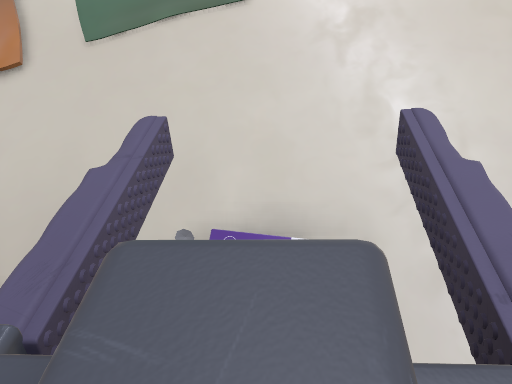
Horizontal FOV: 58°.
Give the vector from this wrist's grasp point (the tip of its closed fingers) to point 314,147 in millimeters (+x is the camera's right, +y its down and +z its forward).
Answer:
(35, -13, 185)

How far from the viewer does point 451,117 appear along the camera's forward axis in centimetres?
34.9

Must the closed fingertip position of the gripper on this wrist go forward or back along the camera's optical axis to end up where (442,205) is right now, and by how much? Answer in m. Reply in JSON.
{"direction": "back", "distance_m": 0.055}

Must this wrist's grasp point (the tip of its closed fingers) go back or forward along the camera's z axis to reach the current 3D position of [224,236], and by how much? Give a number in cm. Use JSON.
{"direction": "forward", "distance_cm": 13.0}

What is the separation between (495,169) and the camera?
12.92 inches

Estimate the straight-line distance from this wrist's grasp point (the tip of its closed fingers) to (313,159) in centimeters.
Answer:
18.4

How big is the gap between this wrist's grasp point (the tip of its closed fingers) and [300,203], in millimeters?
172

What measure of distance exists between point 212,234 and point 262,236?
32 mm

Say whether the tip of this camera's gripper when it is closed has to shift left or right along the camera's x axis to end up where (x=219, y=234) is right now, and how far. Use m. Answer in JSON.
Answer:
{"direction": "left", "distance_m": 0.033}

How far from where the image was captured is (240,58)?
39.7 centimetres

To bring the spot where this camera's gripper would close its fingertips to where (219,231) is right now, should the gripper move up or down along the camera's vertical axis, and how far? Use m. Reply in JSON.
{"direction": "down", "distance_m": 0.046}

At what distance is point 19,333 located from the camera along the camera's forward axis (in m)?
0.08

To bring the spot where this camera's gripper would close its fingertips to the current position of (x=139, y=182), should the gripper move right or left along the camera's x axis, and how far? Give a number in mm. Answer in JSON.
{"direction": "left", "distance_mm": 44}

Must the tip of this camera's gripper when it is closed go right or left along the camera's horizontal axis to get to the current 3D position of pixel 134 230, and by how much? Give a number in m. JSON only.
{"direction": "left", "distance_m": 0.043}

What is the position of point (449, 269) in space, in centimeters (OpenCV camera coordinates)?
(4.5, 1.8, 10.7)

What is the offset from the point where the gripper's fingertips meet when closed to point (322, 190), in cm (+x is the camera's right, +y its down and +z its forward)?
(3.9, 2.0, 17.0)

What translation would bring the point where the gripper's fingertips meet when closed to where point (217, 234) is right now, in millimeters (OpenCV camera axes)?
(-34, 48, 131)

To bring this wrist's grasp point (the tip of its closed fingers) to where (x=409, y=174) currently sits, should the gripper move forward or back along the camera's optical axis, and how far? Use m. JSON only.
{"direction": "back", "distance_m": 0.024}
